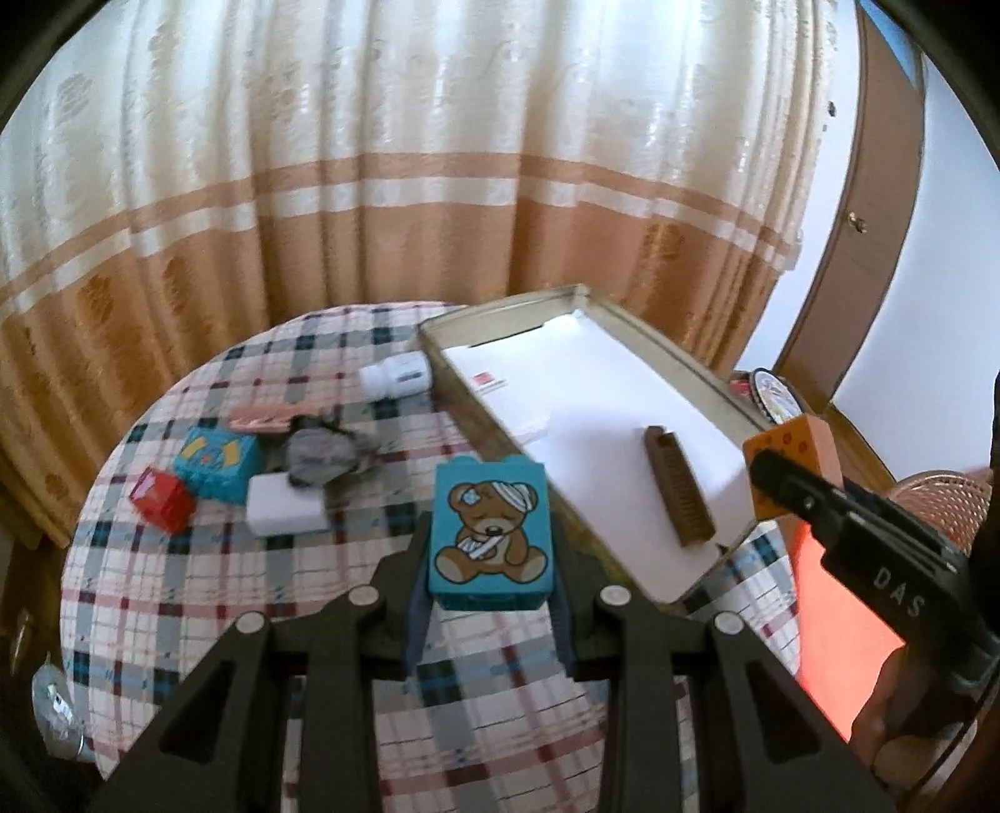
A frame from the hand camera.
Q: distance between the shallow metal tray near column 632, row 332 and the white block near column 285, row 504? 33.7 centimeters.
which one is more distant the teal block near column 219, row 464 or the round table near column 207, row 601 The teal block.
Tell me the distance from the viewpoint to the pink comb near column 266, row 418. 23.3 centimeters.
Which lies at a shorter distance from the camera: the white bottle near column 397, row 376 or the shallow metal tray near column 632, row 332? The white bottle.
